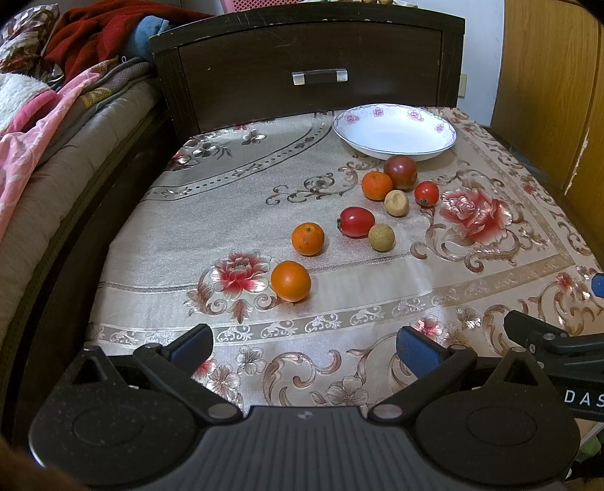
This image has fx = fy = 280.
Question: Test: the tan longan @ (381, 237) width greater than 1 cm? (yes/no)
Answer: Yes

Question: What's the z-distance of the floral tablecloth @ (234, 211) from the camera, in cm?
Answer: 32.0 cm

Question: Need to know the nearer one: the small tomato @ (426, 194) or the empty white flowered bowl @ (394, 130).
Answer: The small tomato

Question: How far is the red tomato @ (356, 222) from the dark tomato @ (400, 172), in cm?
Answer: 9.5 cm

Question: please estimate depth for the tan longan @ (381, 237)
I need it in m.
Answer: 0.253 m

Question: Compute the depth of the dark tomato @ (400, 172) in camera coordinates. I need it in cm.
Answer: 29.7 cm

